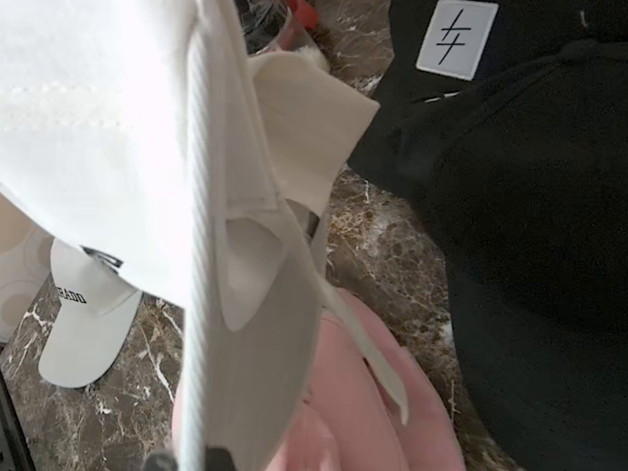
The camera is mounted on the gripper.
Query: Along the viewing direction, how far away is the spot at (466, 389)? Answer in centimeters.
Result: 33.0 centimeters
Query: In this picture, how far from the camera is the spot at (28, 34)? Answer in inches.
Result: 2.8 inches
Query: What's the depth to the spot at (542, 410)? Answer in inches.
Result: 11.5 inches
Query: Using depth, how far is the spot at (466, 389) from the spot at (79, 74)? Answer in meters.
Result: 0.307 meters
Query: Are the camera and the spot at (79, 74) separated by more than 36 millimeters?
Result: yep
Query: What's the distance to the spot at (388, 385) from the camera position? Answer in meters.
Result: 0.291 meters
